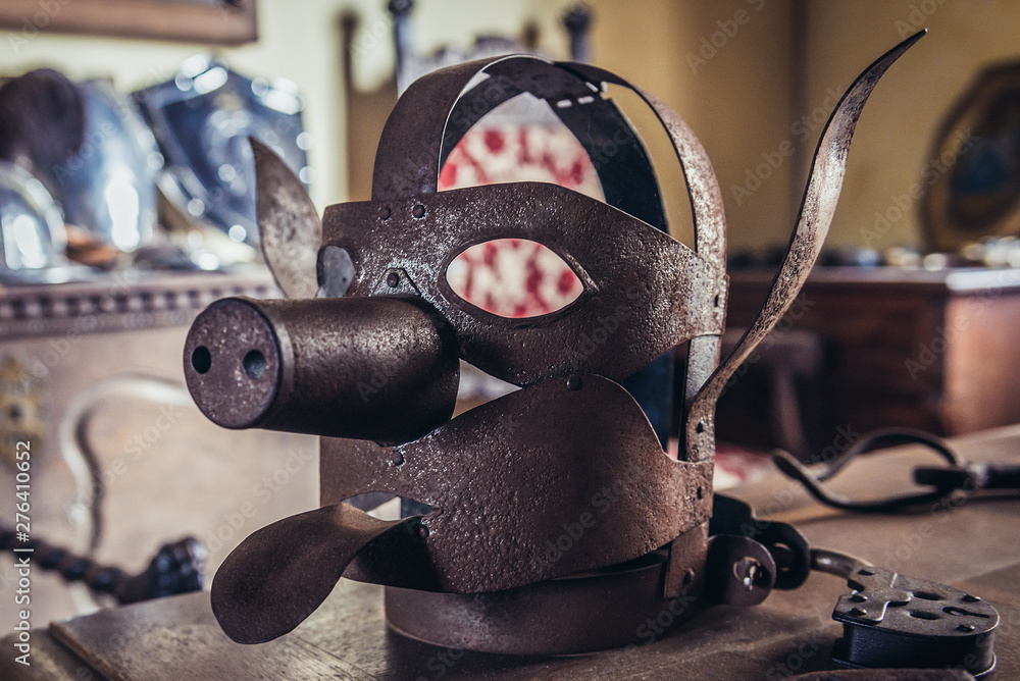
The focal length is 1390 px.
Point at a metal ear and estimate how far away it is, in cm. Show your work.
Location: (799, 241)
Endpoints: (692, 458), (924, 30)
Apparent size = √((924 − 692)² + (458 − 30)²) = 487 px
True size ≈ 24.4 cm
Depth = focal length × true size ÷ apparent size = 1390 × 24.4 ÷ 487 = 69.6 cm
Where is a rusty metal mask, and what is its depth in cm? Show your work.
Location: (537, 449)
Endpoints: (271, 637), (909, 41)
Apparent size = √((909 − 271)² + (637 − 41)²) = 873 px
True size ≈ 43.5 cm
Depth = focal length × true size ÷ apparent size = 1390 × 43.5 ÷ 873 = 69.3 cm
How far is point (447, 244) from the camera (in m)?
0.693
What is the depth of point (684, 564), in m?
0.724
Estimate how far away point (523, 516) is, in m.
0.689
